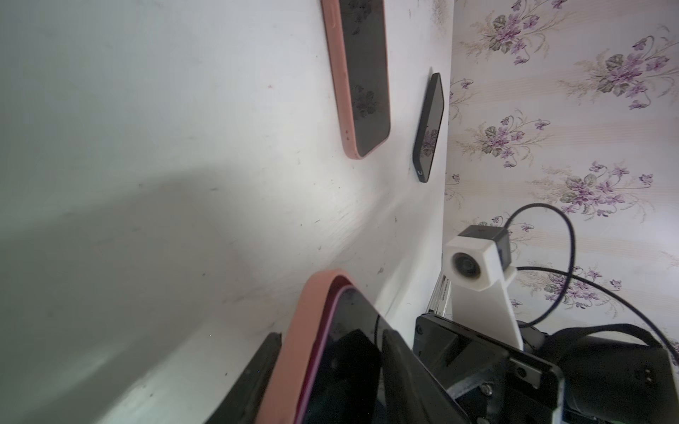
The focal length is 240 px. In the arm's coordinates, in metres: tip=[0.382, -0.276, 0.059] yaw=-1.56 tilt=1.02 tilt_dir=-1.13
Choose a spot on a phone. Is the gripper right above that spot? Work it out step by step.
Phone: at (352, 348)
Going straight down, the gripper lands at: (335, 344)
Error right in the picture ≈ -0.005 m, ignoring height (the point only appears right of the landing spot because of the viewpoint)
Error up in the picture ≈ 0.005 m
Picture right, in the arm's axes = (cos(yaw), sin(yaw)) = (cos(-1.56), sin(-1.56)) = (0.011, -1.000)
Picture up, in the arm's axes = (-sin(yaw), cos(yaw)) = (1.000, 0.011)
Move = error right × picture right + error up × picture up = -0.005 × (0.011, -1.000) + 0.005 × (1.000, 0.011) = (0.005, 0.005) m
Target = tip + move = (0.382, -0.276) + (0.005, 0.005) = (0.387, -0.271) m
Distance to move = √(0.005² + 0.005²) = 0.007 m
Lined up (within 0.02 m)? 0.007 < 0.02, so yes
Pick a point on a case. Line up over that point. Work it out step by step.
Case: at (294, 348)
Going straight down, the gripper lands at: (335, 344)
Error right in the picture ≈ -0.027 m
Error up in the picture ≈ 0.014 m
Picture right, in the arm's axes = (cos(yaw), sin(yaw)) = (cos(-1.56), sin(-1.56)) = (0.011, -1.000)
Picture up, in the arm's axes = (-sin(yaw), cos(yaw)) = (1.000, 0.011)
Move = error right × picture right + error up × picture up = -0.027 × (0.011, -1.000) + 0.014 × (1.000, 0.011) = (0.014, 0.027) m
Target = tip + move = (0.382, -0.276) + (0.014, 0.027) = (0.396, -0.249) m
Distance to move = √(0.014² + 0.027²) = 0.030 m
Already lined up (within 0.02 m)? 0.030 ≥ 0.02, so no
